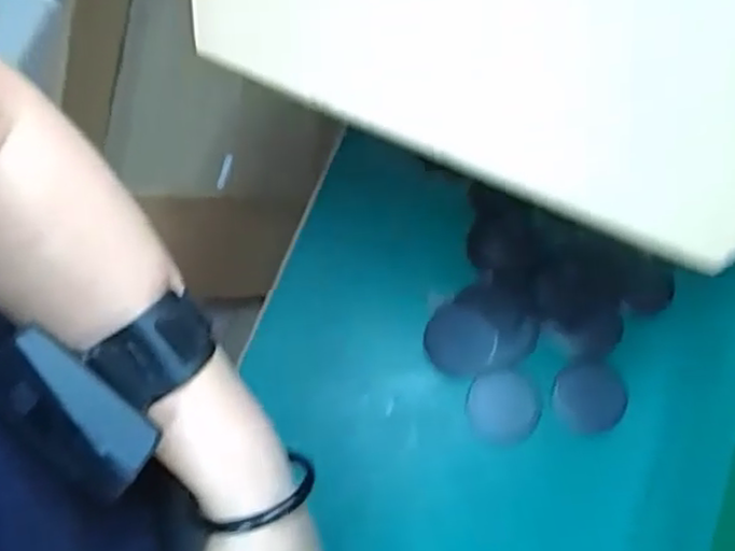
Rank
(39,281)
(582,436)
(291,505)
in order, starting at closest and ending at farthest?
(39,281)
(291,505)
(582,436)

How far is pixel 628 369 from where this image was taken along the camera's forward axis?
53.8cm

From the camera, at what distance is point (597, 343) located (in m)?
0.54

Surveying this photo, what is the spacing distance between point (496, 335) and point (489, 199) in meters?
0.10

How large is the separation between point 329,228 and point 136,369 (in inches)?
10.85

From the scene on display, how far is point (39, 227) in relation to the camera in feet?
0.96

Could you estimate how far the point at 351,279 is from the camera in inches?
22.13

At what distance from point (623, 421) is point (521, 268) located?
0.431 feet

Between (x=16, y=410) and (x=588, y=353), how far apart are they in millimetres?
393

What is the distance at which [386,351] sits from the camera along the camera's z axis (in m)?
0.55

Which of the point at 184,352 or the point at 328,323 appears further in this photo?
the point at 328,323

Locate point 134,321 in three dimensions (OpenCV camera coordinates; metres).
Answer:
(-0.097, 0.019, 0.307)

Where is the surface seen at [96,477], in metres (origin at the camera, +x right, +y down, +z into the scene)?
(-0.102, 0.076, 0.278)

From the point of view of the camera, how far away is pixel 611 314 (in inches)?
21.40

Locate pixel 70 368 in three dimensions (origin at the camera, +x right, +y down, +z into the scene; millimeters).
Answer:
(-116, 36, 288)

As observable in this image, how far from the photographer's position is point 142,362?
0.31 meters

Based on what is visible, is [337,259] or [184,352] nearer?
[184,352]

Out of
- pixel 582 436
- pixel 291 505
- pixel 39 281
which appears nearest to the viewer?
pixel 39 281

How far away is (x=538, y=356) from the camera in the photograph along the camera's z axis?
53.4 centimetres

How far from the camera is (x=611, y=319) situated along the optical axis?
54.4 centimetres

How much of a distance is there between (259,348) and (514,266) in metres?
0.20

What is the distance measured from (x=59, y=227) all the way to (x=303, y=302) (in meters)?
0.28
